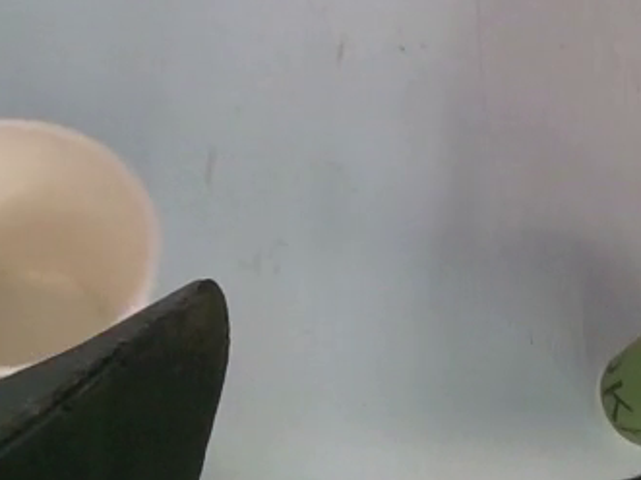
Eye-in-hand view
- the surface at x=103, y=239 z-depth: 344 millimeters
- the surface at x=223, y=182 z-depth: 551 millimeters
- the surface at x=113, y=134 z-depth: 546 millimeters
